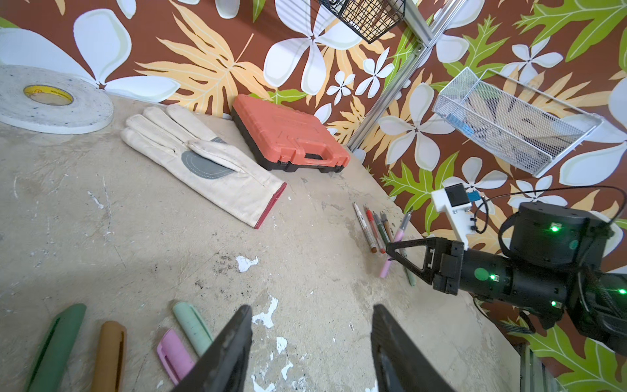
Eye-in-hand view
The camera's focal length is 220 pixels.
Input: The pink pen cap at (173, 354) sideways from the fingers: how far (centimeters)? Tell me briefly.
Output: 11.6 cm to the left, approximately.
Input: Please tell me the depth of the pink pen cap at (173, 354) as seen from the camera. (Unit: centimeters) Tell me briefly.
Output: Roughly 18.2 cm.
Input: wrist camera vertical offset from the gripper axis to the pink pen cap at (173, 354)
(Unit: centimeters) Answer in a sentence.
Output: You need 10.6 cm down.
